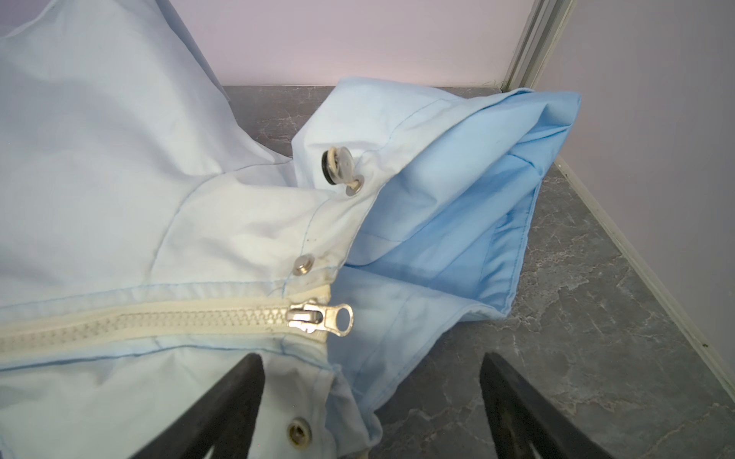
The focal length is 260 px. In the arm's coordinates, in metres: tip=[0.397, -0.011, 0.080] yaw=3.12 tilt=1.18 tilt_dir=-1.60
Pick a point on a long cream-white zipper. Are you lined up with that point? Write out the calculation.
Long cream-white zipper: pixel (185, 316)
Spot straight below the gripper: (367, 399)
Gap right in the picture ≈ -0.073 m
Gap up in the picture ≈ 0.017 m
Picture right, in the arm's axes = (cos(yaw), sin(yaw)) = (cos(3.12), sin(3.12)) = (-1.000, 0.022)
Picture up, in the arm's axes = (-sin(yaw), cos(yaw)) = (-0.022, -1.000)
Move = gap right × picture right + gap up × picture up = -0.073 × (-1.000, 0.022) + 0.017 × (-0.022, -1.000) = (0.073, -0.019) m
Goal = tip + move = (0.397, -0.011) + (0.073, -0.019) = (0.470, -0.030) m
Distance to move = √(0.073² + (-0.019)²) = 0.075 m
Lined up (within 0.02 m)? 0.075 ≥ 0.02, so no
